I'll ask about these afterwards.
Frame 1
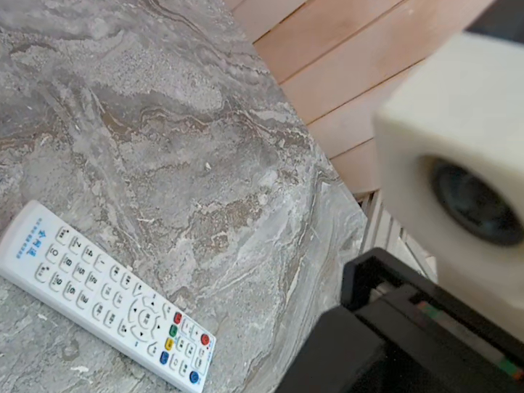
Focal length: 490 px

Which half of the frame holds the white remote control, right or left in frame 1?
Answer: left
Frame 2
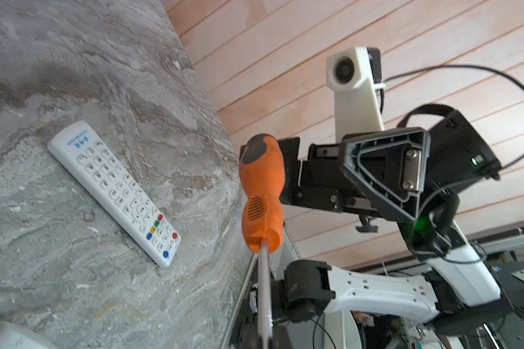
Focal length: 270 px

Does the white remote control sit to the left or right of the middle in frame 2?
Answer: left
